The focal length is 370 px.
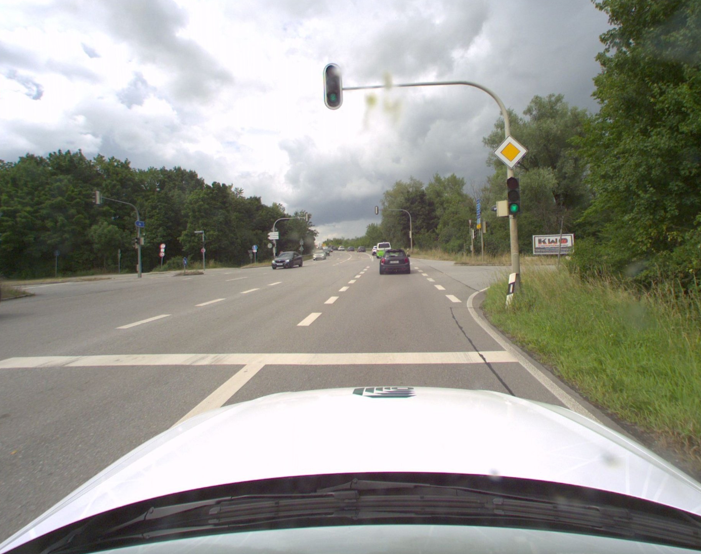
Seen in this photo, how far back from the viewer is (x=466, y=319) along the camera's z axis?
25.3 feet

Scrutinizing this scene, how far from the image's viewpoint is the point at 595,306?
261 inches

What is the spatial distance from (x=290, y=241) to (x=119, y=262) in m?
37.0

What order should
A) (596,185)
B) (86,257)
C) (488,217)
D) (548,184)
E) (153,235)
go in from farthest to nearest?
(153,235)
(86,257)
(488,217)
(548,184)
(596,185)

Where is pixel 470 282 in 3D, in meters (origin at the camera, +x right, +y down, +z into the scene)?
(5.03, 0.23, 15.16)

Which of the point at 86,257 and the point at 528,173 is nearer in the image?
the point at 528,173

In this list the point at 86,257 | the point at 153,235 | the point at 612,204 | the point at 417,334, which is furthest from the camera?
the point at 153,235

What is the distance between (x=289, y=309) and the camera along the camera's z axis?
32.2 feet

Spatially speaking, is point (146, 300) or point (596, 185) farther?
point (146, 300)

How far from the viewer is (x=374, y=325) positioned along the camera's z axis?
7.52 meters

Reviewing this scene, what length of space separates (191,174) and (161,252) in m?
21.1

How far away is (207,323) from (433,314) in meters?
4.87

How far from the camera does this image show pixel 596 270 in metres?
12.5

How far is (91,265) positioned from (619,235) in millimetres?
53966

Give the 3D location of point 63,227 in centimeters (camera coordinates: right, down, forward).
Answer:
(-3111, -547, 4301)

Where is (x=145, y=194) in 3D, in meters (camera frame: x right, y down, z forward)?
(-29.25, -11.89, 55.26)

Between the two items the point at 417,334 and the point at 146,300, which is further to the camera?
the point at 146,300

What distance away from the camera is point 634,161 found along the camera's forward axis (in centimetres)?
774

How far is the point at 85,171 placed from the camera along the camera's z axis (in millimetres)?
51887

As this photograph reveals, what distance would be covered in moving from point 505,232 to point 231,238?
110 ft

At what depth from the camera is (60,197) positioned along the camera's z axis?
1803 inches

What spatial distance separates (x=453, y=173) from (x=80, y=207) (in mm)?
57491

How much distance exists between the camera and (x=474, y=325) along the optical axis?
23.4 ft
